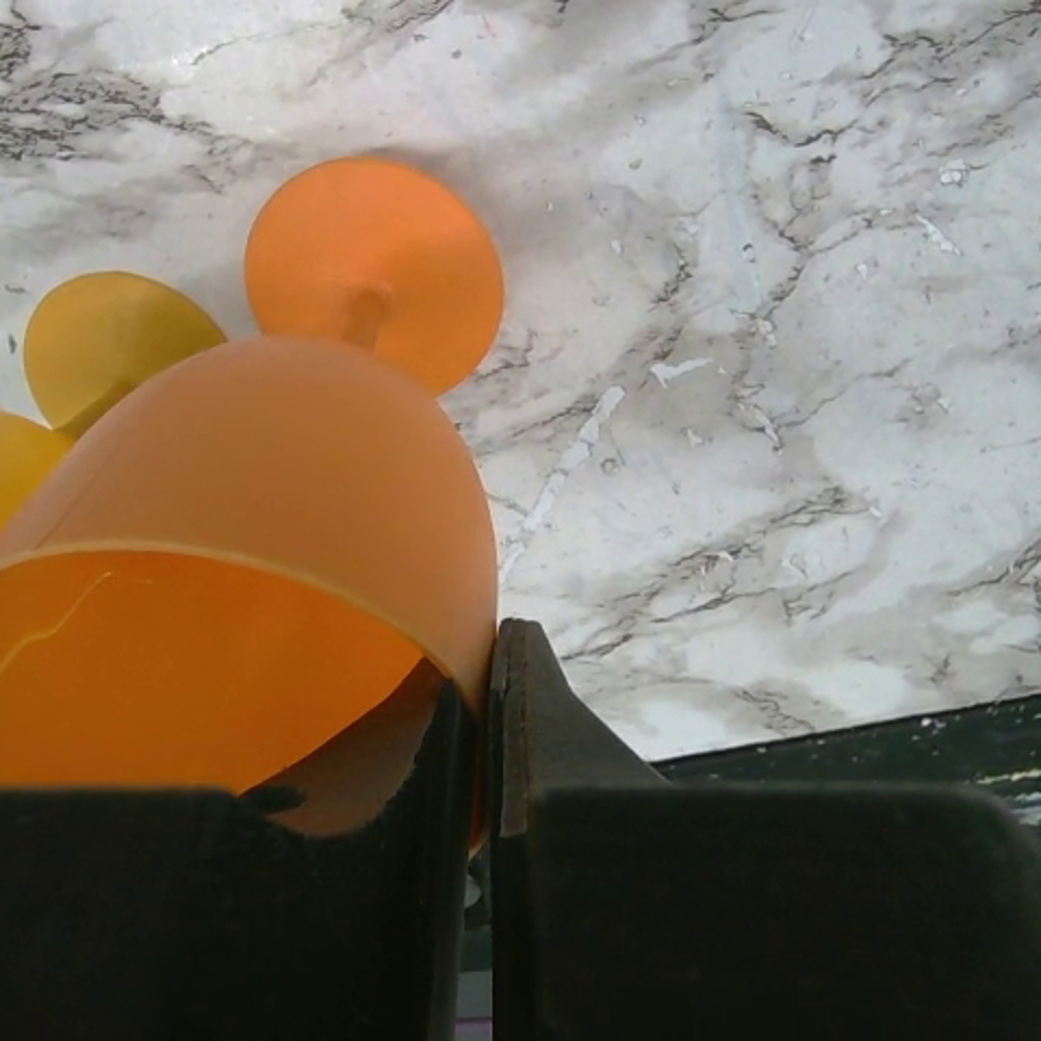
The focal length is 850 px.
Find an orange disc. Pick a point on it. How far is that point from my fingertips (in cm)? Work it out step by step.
Where the fingertips would meet: at (491, 637), depth ≈ 14.9 cm
Orange disc: at (367, 254), depth ≈ 23.7 cm
Forward = object depth - fingertip depth = 23.7 - 14.9 = 8.8 cm
Right of the fingertips ≈ -3.9 cm
Down from the fingertips ≈ -9.6 cm
Straight-line distance = sqrt(forward^2 + right^2 + down^2) = sqrt(8.8^2 + (-3.9)^2 + (-9.6)^2) = 13.6 cm
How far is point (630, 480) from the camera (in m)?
0.300
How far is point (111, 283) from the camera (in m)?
0.268
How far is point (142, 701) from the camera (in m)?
0.146
